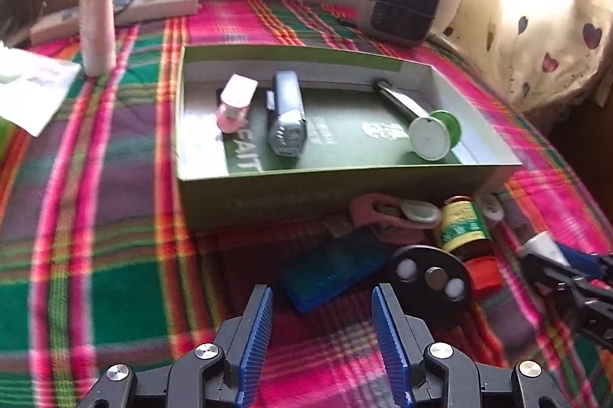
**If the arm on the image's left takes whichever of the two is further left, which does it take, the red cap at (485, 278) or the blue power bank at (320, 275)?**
The blue power bank.

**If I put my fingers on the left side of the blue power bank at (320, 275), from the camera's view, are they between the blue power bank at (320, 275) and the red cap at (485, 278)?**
No.

